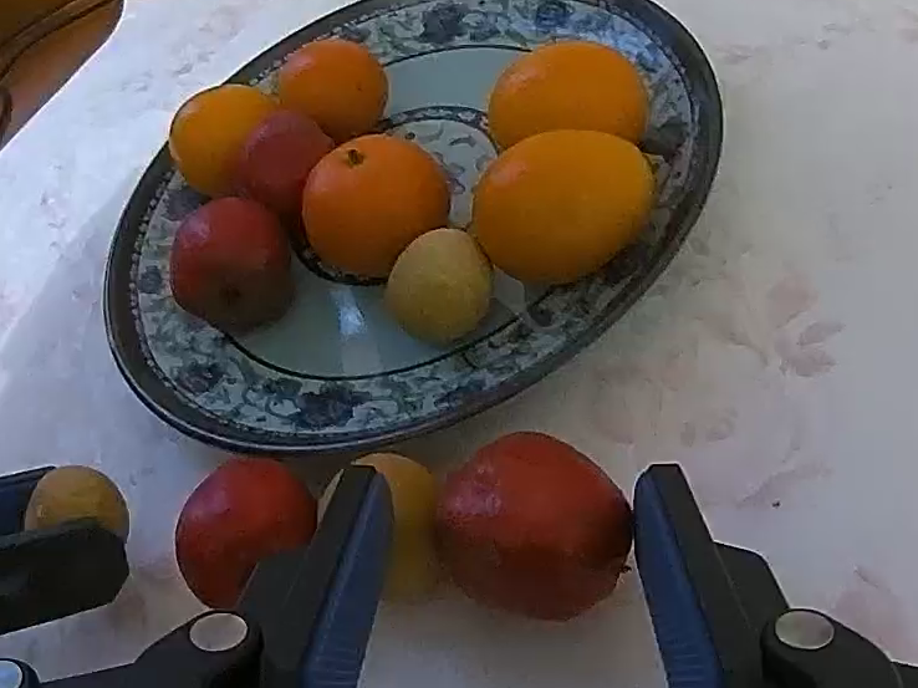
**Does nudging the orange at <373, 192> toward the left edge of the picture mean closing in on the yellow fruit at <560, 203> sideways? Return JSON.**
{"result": "no"}

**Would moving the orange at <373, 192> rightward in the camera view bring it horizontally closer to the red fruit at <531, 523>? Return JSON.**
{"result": "yes"}

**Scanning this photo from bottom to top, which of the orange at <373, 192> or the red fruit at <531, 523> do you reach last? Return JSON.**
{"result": "the orange"}

